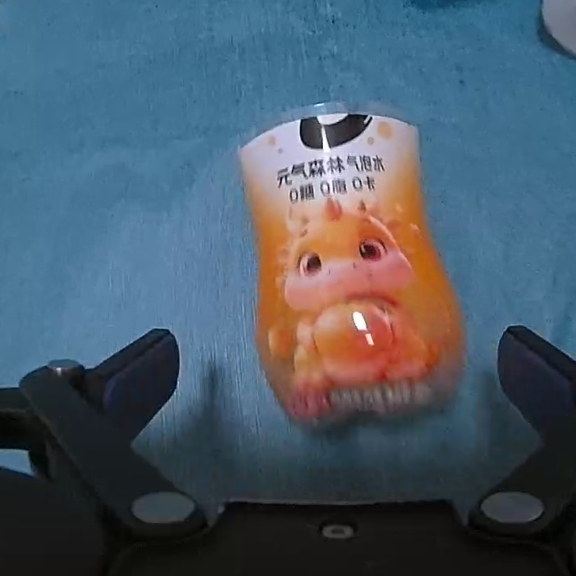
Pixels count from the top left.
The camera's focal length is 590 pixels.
> Planning a pinch grasp: is the orange cup narrower than the 40 mm finger gap?
no
> Okay, and how long is the orange cup? Give it in millimetres. Just the number.
83
> What's the distance to the teal cloth from the camera position? Give it in millimetres. Just the number.
235
> What depth does the camera see the orange cup at? Give it in millimetres. Just the number.
151
